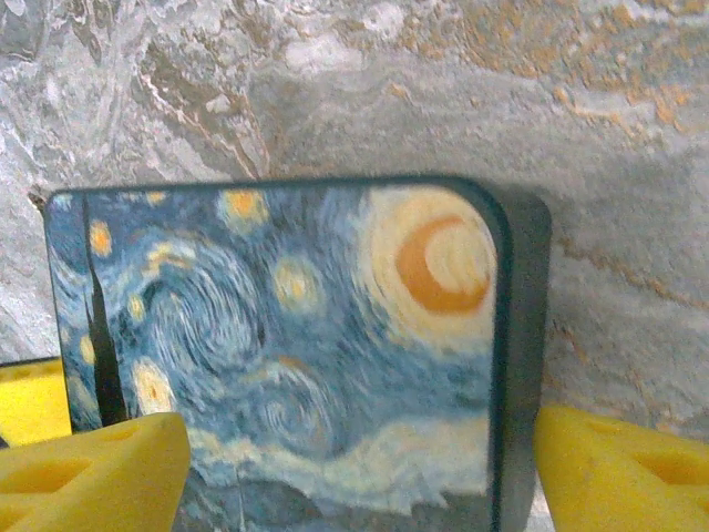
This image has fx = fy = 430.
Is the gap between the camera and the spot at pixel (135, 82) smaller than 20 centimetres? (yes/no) No
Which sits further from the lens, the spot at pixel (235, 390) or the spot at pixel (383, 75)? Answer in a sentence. Comparing how far the spot at pixel (383, 75) and the spot at pixel (235, 390) are from the camera, the farther is the spot at pixel (383, 75).
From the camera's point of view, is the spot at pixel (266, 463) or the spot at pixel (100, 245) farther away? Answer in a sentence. Comparing the spot at pixel (100, 245) with the spot at pixel (266, 463), the object at greater depth is the spot at pixel (100, 245).
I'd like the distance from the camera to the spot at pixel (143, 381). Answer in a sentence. From where the picture was taken, the spot at pixel (143, 381) is about 14.7 centimetres away.
